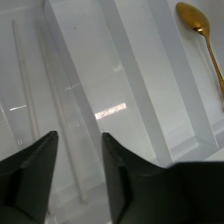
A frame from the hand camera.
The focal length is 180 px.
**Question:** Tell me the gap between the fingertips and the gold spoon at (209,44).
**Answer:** Approx. 26.8 cm.

